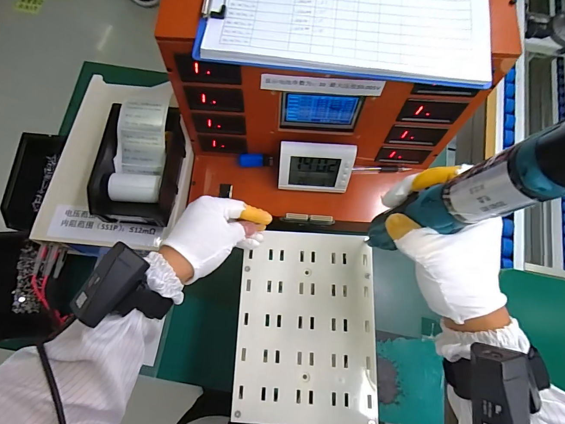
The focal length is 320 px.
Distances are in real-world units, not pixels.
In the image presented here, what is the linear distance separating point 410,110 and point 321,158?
13.3 centimetres

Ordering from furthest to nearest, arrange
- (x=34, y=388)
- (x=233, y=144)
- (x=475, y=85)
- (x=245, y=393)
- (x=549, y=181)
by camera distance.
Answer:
(x=233, y=144)
(x=245, y=393)
(x=475, y=85)
(x=34, y=388)
(x=549, y=181)

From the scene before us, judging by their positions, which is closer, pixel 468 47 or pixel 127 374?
pixel 127 374

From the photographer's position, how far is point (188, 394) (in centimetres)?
154.4

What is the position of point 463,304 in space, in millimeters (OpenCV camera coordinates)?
(141, 72, 261)

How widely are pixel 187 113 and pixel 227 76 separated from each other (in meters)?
0.097

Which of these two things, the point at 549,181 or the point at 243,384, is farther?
the point at 243,384

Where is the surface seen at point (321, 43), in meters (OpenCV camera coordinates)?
(0.041, -0.179, 0.345)

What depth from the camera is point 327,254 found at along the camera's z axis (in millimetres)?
445

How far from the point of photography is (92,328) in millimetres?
271

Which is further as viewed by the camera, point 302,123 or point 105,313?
point 302,123

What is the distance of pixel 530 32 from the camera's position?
854 millimetres

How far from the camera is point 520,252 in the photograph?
610 millimetres

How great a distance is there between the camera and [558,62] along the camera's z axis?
3.837ft

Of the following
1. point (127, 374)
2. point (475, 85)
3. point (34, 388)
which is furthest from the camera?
point (475, 85)

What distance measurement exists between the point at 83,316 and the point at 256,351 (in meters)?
0.217

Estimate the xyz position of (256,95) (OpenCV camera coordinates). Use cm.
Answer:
(-3.6, -15.5, 42.6)

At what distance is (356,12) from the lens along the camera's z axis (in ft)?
1.177

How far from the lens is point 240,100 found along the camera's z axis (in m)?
0.438

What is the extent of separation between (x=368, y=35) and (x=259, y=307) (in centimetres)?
34.4

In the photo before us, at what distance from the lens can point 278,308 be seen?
0.421 metres

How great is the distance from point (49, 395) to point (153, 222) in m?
0.236

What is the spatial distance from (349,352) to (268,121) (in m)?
0.332
